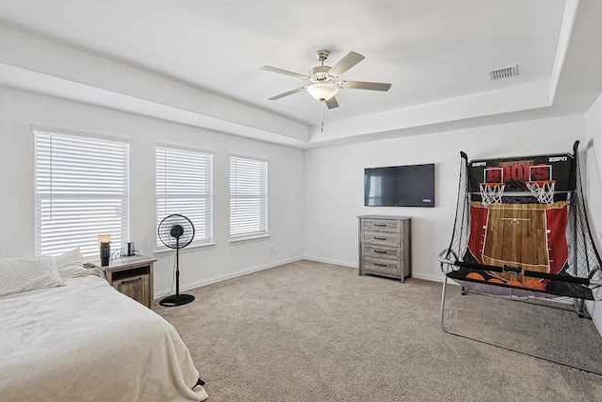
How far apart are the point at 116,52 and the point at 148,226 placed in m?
2.03

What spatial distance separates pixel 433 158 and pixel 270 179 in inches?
110

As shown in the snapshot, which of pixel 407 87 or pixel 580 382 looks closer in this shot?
pixel 580 382

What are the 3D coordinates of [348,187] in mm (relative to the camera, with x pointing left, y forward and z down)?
(-886, 5660, -259)

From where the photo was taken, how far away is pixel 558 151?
375 cm

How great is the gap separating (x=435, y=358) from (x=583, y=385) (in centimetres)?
94

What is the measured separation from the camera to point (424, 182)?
15.6ft

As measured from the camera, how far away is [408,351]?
2.54m

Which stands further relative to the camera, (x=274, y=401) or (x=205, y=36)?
(x=205, y=36)

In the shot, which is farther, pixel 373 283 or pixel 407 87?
pixel 373 283

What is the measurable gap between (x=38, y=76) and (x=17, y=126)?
0.66 metres

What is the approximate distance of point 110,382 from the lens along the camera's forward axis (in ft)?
5.30

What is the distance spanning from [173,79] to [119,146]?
1.06 metres

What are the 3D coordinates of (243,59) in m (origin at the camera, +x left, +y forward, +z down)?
(0.55, 2.88, -1.36)

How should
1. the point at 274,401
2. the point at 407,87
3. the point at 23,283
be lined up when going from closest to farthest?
the point at 274,401
the point at 23,283
the point at 407,87

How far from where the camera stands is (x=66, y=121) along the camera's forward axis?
318 centimetres

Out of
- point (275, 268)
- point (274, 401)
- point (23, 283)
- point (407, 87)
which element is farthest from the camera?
point (275, 268)

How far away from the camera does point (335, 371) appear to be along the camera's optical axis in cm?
227

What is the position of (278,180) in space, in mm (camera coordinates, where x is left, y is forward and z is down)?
(429, 5777, -393)

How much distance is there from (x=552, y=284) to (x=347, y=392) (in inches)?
85.4

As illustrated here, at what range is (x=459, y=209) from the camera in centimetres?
444

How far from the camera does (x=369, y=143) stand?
5.38 meters

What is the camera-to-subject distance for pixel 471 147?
4.34 meters
